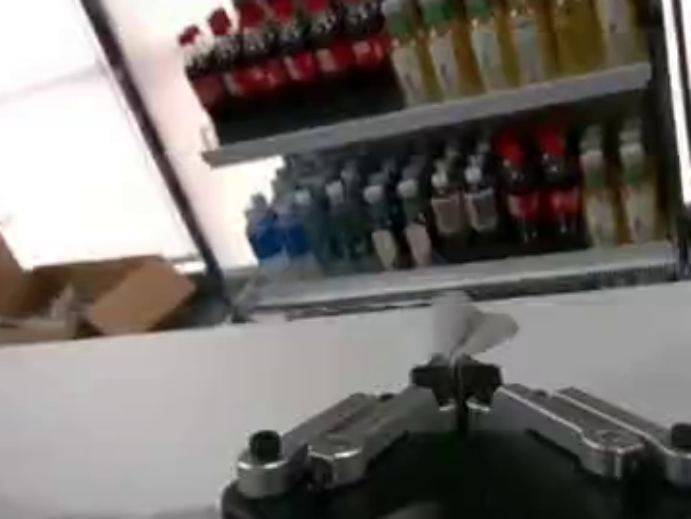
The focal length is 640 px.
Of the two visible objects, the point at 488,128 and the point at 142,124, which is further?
the point at 142,124

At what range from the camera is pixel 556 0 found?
976mm

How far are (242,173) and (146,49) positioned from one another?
0.46 meters

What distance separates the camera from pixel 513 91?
1041 mm

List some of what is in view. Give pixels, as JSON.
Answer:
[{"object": "similar tuft", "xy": [457, 328]}]

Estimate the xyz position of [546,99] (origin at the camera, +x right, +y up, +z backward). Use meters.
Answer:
(0.335, 0.265, -1.024)

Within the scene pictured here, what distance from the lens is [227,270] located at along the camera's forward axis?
7.780 feet

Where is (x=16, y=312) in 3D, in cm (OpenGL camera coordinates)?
(-119.7, -19.4, -255.8)

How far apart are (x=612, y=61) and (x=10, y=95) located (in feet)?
6.84

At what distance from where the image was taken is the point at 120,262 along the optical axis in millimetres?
2457

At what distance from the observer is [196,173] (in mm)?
2194

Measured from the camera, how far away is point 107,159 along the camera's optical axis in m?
2.34

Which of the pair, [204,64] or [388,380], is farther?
[204,64]

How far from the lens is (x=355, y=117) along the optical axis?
1189 mm

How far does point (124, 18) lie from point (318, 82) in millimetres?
1061

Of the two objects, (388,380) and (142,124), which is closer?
(388,380)

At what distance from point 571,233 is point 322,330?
32.21 inches

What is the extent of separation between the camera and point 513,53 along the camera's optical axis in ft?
3.43
